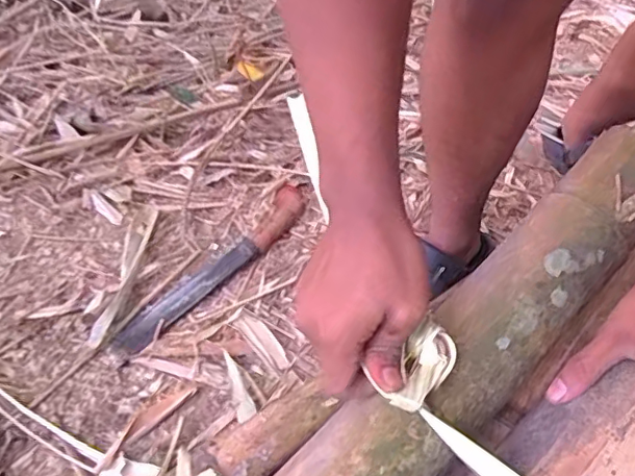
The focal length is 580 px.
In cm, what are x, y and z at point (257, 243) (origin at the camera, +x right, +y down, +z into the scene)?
(-7.8, 0.8, 79.7)

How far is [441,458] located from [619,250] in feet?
0.705

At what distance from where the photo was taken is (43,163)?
925mm

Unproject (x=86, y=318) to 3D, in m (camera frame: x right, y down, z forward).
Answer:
(-0.262, 0.094, 0.697)

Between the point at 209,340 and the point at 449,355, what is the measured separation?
404 millimetres

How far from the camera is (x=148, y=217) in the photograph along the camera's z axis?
2.742 feet

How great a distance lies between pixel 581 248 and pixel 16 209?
0.754 metres

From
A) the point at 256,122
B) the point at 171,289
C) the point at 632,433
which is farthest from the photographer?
the point at 256,122

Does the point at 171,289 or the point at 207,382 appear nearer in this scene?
the point at 207,382

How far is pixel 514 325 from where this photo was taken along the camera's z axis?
38.8 centimetres

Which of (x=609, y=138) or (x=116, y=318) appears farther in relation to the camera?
(x=116, y=318)

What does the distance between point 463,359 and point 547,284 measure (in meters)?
0.087

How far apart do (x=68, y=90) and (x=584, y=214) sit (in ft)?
3.234

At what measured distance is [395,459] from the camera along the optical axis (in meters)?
0.350

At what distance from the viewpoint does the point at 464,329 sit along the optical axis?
0.390m

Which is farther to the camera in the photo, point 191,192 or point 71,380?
point 191,192

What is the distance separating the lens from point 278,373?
67.0 cm

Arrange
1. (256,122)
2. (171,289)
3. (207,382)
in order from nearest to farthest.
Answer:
(207,382) < (171,289) < (256,122)

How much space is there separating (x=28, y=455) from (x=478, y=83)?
0.577 metres

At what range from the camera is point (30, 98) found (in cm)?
111.9

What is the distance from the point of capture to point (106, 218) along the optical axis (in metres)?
0.851

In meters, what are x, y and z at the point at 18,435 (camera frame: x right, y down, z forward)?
(-0.311, 0.209, 0.636)

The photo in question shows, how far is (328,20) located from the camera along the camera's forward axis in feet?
0.999
